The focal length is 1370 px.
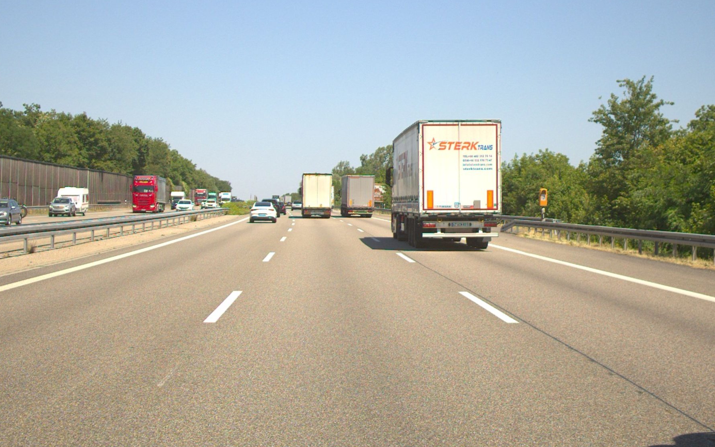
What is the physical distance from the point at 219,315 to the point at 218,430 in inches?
339

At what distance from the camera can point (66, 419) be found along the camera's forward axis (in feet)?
31.0

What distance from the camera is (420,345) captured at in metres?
14.3

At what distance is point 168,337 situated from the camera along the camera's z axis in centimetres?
1494

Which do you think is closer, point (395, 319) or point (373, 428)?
point (373, 428)

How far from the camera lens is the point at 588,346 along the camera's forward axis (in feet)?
47.6

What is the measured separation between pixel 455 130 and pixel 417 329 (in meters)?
25.6

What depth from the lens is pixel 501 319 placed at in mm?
17652

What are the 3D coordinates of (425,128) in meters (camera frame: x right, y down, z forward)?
(2.21, -3.06, 44.29)

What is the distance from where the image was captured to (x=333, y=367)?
40.5ft

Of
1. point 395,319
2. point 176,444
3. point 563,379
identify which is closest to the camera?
point 176,444

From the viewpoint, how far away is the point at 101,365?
12.3 m

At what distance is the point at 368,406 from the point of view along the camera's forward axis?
33.1 feet

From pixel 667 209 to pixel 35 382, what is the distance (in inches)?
1660

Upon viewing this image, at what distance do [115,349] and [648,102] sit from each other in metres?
50.3

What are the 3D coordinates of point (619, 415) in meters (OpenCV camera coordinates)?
(1.86, 1.35, 9.74)

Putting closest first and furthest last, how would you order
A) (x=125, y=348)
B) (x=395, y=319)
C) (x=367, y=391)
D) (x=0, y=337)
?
(x=367, y=391) → (x=125, y=348) → (x=0, y=337) → (x=395, y=319)

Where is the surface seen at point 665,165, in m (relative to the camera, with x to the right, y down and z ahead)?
(13.55, -2.53, 60.44)

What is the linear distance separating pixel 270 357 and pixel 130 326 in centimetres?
362

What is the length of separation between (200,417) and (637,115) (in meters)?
53.9

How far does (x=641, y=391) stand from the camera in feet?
36.1

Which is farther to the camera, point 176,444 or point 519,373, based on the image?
point 519,373

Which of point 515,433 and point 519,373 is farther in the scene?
point 519,373
